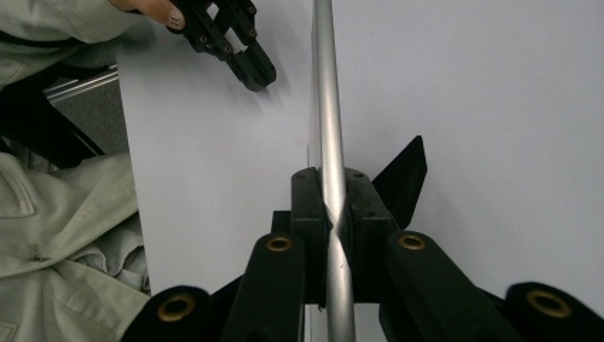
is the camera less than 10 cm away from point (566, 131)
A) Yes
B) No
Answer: B) No
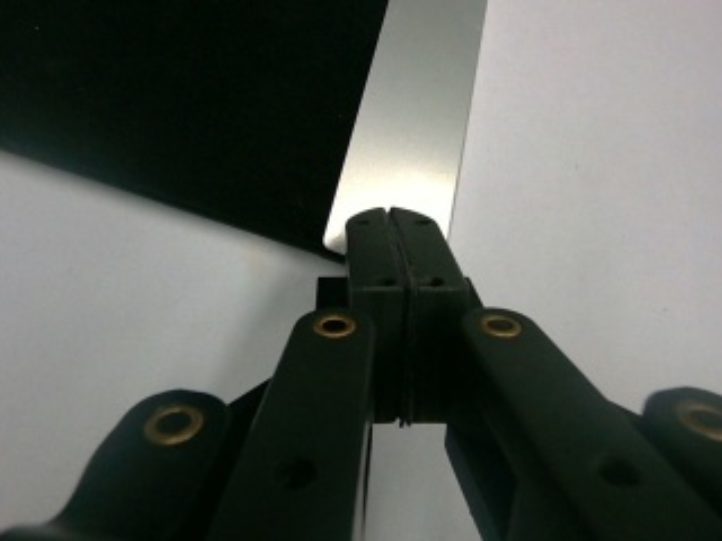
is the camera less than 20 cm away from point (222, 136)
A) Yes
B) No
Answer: A) Yes
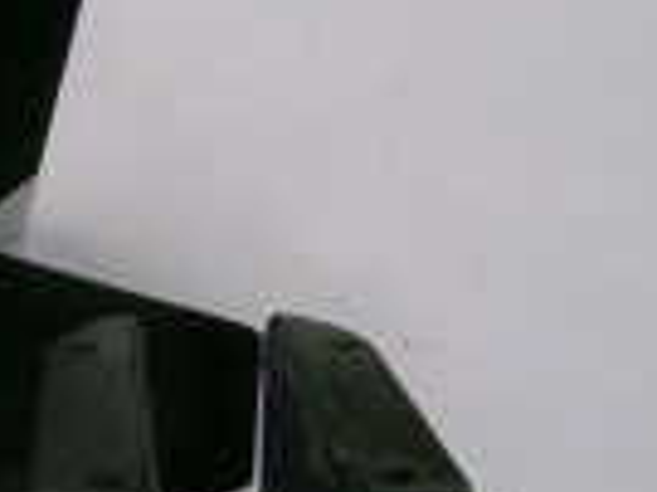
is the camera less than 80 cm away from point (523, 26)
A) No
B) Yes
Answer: B) Yes
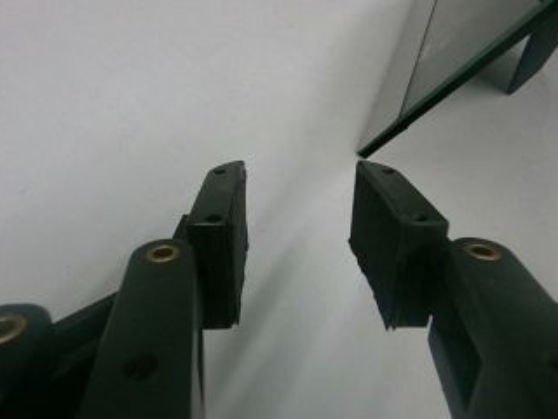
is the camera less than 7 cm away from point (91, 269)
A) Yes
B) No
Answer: B) No
